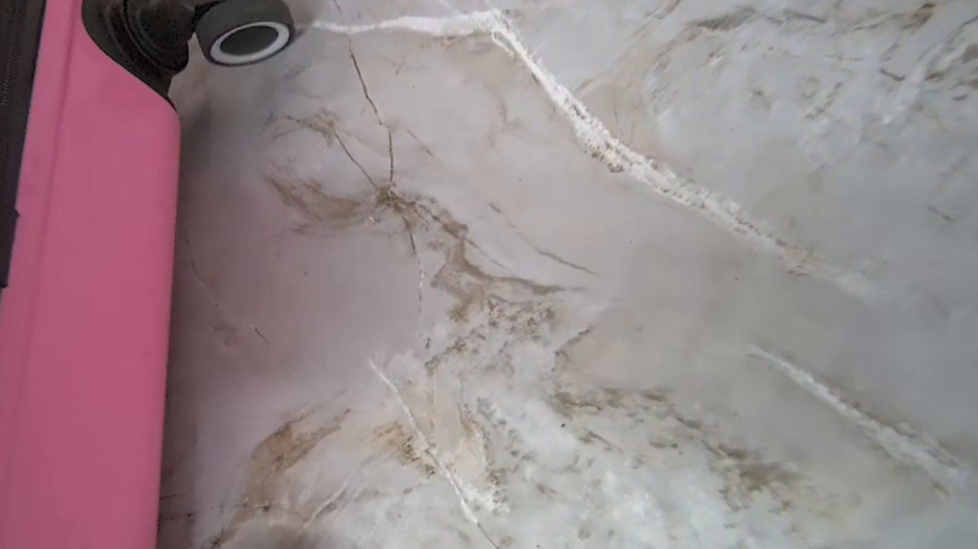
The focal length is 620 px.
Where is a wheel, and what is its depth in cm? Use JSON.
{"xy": [249, 26], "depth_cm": 33.4}
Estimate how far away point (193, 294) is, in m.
0.346
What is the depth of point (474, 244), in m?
0.279
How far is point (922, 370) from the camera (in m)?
0.195
